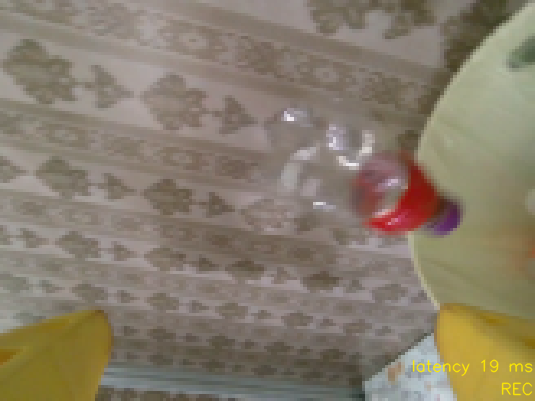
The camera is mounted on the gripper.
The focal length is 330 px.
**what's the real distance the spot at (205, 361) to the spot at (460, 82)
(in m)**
0.800 m

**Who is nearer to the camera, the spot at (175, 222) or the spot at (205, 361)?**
the spot at (175, 222)

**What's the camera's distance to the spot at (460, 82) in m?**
0.307 m

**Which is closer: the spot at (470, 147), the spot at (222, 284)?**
the spot at (470, 147)

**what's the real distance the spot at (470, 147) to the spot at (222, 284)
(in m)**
0.436 m

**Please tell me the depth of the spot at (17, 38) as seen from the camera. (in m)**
0.306 m

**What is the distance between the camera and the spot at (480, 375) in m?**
0.076 m

